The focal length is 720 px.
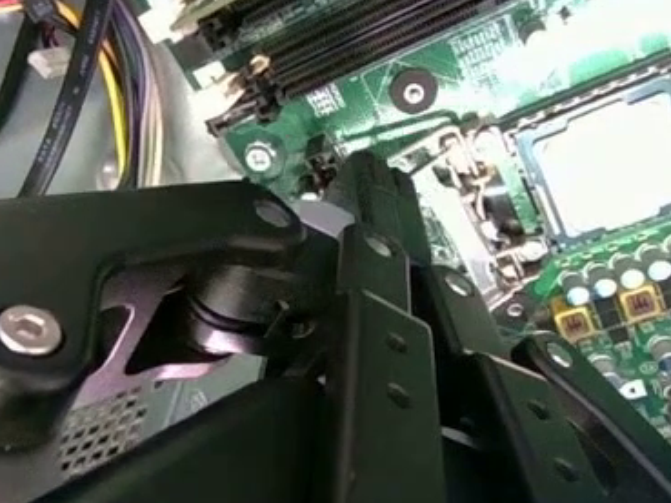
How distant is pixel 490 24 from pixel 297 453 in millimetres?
124

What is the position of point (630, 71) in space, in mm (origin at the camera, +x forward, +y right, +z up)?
(171, 70, 43)

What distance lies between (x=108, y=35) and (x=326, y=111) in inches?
2.21

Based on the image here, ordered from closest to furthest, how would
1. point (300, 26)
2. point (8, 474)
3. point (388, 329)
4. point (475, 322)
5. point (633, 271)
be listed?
point (8, 474)
point (388, 329)
point (475, 322)
point (300, 26)
point (633, 271)

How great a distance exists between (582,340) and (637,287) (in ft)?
0.091

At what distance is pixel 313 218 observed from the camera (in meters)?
0.132

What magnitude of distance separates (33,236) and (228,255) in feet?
0.094

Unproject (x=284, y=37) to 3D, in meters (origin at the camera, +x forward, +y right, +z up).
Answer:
(0.169, -0.012, 0.051)

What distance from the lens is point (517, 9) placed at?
16.6 cm

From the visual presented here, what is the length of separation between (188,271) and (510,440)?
0.048m

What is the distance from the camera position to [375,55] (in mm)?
170

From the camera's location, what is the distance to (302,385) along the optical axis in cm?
8.9

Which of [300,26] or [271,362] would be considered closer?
[271,362]

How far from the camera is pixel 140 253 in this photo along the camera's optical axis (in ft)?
0.302

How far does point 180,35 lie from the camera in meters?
0.154

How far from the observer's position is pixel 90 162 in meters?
0.208

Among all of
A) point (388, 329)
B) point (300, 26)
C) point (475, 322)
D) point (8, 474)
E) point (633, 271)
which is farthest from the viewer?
point (633, 271)

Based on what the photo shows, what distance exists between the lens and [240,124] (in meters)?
0.185

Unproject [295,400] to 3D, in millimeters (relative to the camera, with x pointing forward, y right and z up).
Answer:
(86, -5, -18)

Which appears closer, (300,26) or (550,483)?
(550,483)

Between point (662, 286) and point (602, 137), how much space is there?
0.055m

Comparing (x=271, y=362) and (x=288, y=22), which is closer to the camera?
(x=271, y=362)

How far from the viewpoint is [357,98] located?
0.181 m
